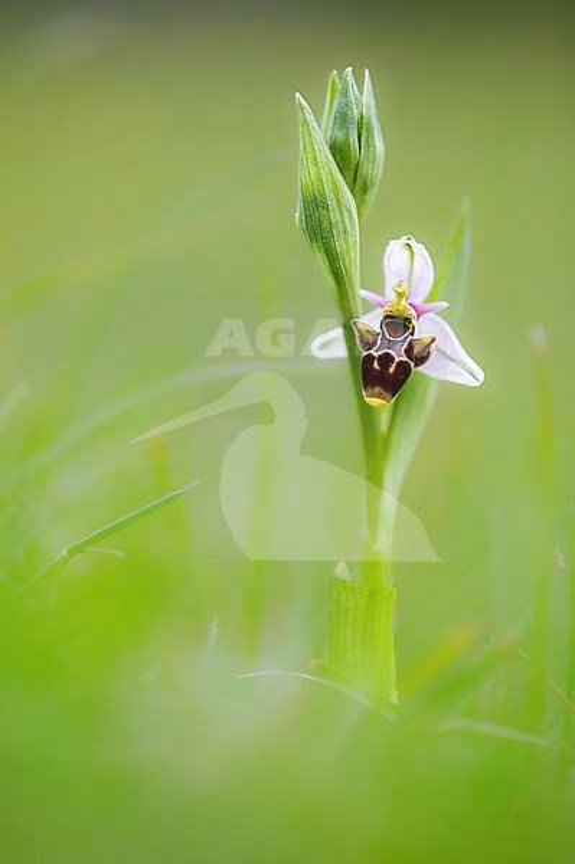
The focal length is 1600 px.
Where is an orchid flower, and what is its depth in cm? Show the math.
Pixel: (402, 330)
Endpoints: (392, 401), (404, 236)
Apparent size = √((404 − 392)² + (401 − 236)²) = 165 px
Actual size ≈ 2.7 cm
Distance = focal length × actual size / apparent size = 1600 × 2.7 / 165 = 26.2 cm
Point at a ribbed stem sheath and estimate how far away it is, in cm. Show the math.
Pixel: (363, 638)
Endpoints: (353, 582), (375, 703)
Apparent size = √((375 − 353)² + (703 − 582)²) = 123 px
Actual size ≈ 1.8 cm
Distance = focal length × actual size / apparent size = 1600 × 1.8 / 123 = 23.4 cm
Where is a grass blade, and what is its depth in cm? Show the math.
Pixel: (107, 532)
Endpoints: (22, 586), (198, 480)
Apparent size = √((198 − 22)² + (586 − 480)²) = 205 px
Actual size ≈ 2.7 cm
Distance = focal length × actual size / apparent size = 1600 × 2.7 / 205 = 21.1 cm
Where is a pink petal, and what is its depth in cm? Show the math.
Pixel: (336, 339)
Endpoints: (313, 354), (381, 313)
Apparent size = √((381 − 313)² + (354 − 313)²) = 79 px
Actual size ≈ 1.4 cm
Distance = focal length × actual size / apparent size = 1600 × 1.4 / 79 = 28.4 cm
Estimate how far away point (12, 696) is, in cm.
18.3
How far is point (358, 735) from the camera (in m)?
0.183
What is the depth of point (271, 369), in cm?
27.9
